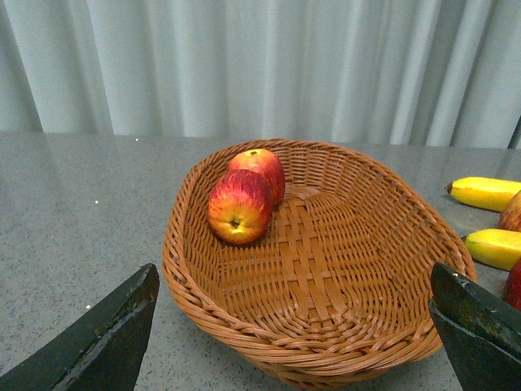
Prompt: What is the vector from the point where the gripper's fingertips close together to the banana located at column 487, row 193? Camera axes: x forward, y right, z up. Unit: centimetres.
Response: (31.9, 28.7, 3.0)

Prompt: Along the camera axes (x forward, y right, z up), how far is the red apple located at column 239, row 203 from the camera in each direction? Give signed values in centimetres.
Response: (30.2, -1.9, -0.3)

